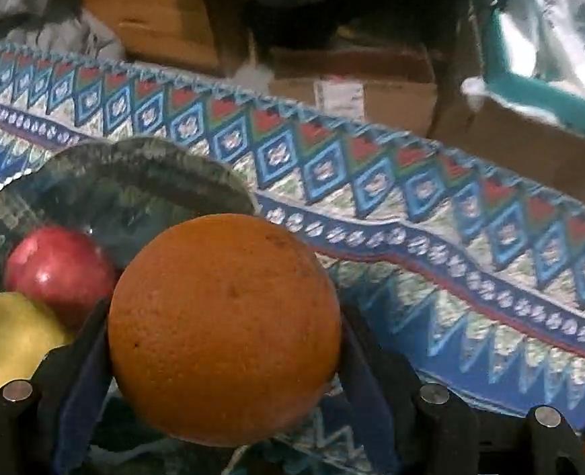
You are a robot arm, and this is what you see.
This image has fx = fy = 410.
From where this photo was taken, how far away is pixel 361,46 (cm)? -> 67.2 centimeters
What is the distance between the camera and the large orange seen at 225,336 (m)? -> 0.087 meters
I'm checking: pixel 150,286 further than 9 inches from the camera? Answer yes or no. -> no
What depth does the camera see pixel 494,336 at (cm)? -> 22.1 centimeters
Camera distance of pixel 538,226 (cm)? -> 24.0 centimeters
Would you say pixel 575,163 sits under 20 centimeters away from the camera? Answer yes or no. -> no
